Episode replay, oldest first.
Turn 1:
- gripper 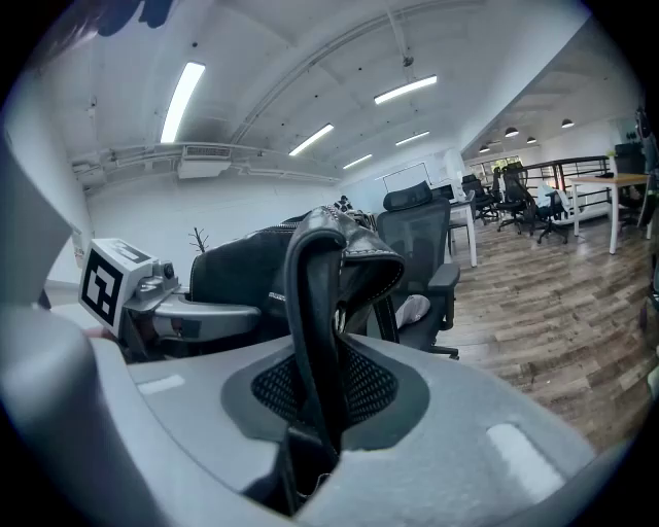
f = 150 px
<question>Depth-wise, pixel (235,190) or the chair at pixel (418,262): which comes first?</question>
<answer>The chair at pixel (418,262), it seems.</answer>
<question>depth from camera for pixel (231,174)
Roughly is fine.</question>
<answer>It's 3.0 m away.</answer>
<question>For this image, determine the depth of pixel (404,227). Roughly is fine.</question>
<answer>Depth: 0.9 m.</answer>
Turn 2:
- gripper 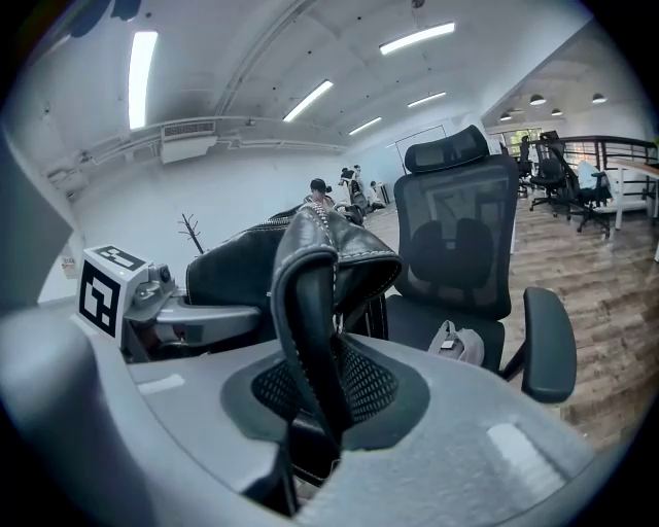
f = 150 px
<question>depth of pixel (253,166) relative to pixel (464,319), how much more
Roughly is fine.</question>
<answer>Pixel (253,166) is farther by 2.5 m.</answer>
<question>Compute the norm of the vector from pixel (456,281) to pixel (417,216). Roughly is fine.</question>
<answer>Just about 0.3 m.</answer>
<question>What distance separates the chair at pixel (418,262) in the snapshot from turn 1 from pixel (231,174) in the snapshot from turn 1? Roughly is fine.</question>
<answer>~4.1 m</answer>
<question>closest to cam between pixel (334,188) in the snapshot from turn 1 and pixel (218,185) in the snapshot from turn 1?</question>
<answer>That would be pixel (218,185) in the snapshot from turn 1.</answer>
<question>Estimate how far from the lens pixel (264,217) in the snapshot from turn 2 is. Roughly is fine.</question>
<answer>3.1 m, roughly.</answer>
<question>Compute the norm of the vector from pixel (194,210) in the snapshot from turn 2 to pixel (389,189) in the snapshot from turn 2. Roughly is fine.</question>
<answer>It's about 4.8 m.</answer>
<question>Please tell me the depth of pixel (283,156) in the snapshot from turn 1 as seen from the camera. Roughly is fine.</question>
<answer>It's about 3.8 m away.</answer>
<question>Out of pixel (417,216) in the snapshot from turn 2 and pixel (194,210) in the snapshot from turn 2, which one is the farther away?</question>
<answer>I'd go with pixel (194,210) in the snapshot from turn 2.</answer>
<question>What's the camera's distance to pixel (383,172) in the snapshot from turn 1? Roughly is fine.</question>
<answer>About 4.7 m from the camera.</answer>
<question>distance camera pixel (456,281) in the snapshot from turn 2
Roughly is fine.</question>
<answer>Maybe 0.5 m.</answer>
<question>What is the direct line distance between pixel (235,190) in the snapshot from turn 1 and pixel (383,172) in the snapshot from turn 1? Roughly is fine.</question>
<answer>Around 4.5 m.</answer>
